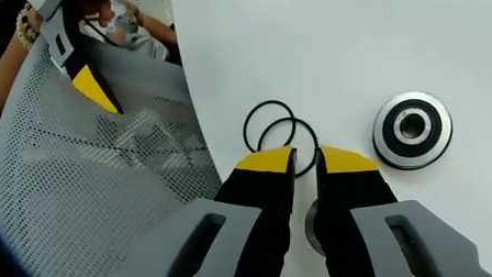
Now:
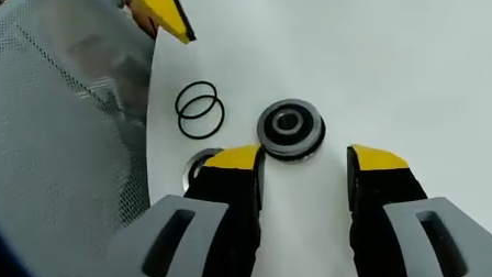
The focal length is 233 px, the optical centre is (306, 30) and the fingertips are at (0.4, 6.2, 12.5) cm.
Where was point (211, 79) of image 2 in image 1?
[271, 94]
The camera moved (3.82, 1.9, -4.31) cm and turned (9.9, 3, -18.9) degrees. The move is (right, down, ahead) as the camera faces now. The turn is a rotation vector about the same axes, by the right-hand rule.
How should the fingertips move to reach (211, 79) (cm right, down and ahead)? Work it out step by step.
Match in image 1: (271, 94)
Lens distortion: small
With the camera's turn undone = (271, 94) rotated by (-9.9, -3, 18.9) degrees = (229, 122)
Disparity in y = 122 - 79 = 43 px
Pixels from centre = 122 - 30 = 92 px
Depth = (focal length * move down - pixels from centre * move ahead) / disparity = (233 * 1.9 - 92 * (-4.31)) / 43 = (442.7 - (-396.52)) / 43 = 839.22 / 43 = 19.5 cm
Right of the camera ≈ -8.6 cm
Down from the camera ≈ 4.4 cm
From the fingertips = (right, down, depth) - fingertips = (-8.6, 4.4, 19.5) - (0.4, 6.2, 12.5) = (-9.0, -1.8, 7.0) cm
Between the fingers? no
